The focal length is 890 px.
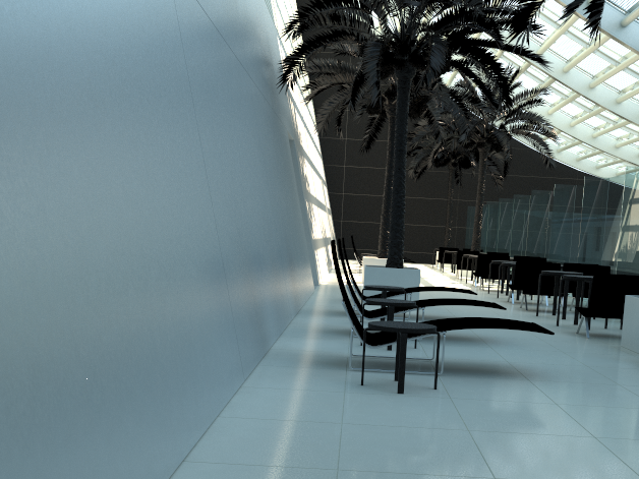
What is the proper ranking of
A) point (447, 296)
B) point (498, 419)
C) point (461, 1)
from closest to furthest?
point (498, 419) < point (461, 1) < point (447, 296)

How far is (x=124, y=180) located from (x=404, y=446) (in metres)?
2.16

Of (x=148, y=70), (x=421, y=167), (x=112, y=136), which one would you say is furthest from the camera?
(x=421, y=167)

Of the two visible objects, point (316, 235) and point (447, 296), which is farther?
point (316, 235)

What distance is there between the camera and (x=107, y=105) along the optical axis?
14.5ft

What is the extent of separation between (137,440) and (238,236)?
4505 mm

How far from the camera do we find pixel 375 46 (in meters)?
15.4

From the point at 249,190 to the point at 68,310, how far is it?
6.56 metres

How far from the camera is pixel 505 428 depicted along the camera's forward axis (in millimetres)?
5708

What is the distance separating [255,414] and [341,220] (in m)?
35.3

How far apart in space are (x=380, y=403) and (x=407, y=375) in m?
1.39

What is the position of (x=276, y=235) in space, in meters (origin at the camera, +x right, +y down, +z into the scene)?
(-0.57, -0.04, 11.93)

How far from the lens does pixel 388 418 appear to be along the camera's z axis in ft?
19.2

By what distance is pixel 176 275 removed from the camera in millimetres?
5235

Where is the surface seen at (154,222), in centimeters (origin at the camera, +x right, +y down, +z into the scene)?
(-90, -9, 492)

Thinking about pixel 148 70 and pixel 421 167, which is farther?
pixel 421 167

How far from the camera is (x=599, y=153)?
36256 millimetres

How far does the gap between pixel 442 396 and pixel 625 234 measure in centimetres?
990

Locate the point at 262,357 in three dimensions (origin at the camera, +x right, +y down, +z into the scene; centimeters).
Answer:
(-54, 111, 831)

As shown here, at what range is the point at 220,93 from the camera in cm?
876

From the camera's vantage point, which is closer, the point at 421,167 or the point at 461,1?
the point at 461,1

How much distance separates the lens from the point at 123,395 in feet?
12.2

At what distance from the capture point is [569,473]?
15.2ft
